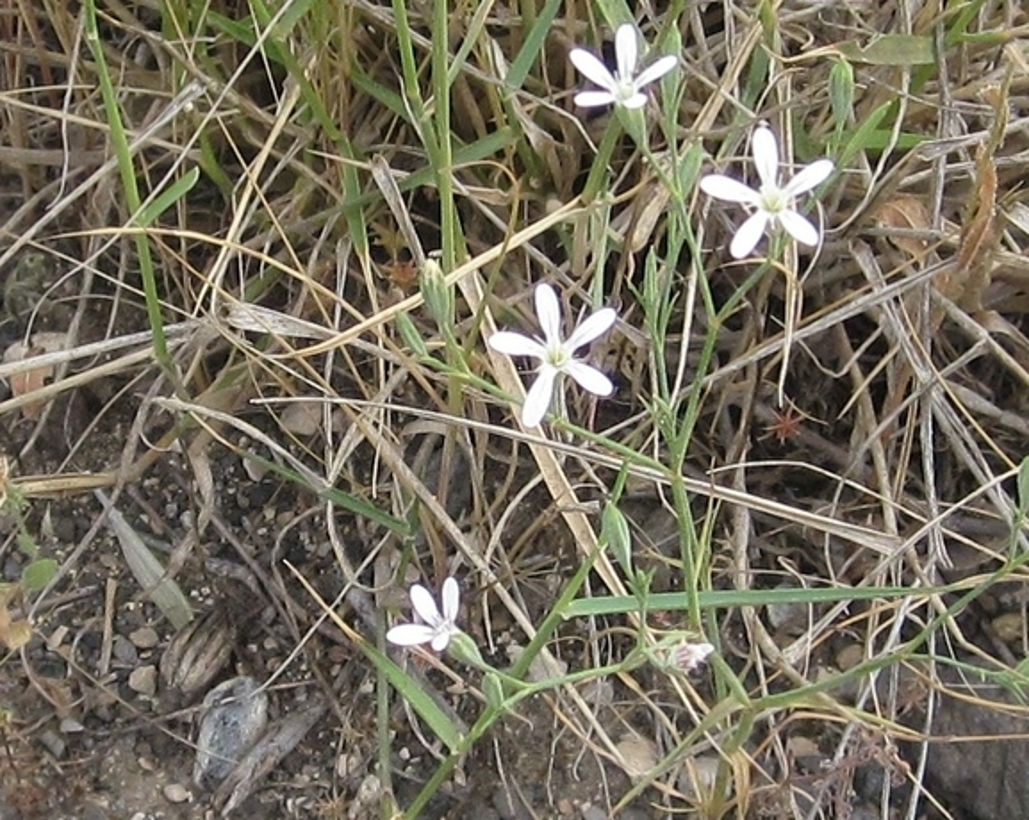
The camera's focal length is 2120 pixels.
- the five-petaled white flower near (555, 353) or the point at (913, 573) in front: The five-petaled white flower near (555, 353).
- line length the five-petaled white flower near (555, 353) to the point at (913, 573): 0.12 m.
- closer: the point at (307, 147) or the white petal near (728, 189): The white petal near (728, 189).
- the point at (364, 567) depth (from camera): 0.43 m.
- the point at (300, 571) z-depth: 0.44 m.
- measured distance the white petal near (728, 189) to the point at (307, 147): 0.14 m.
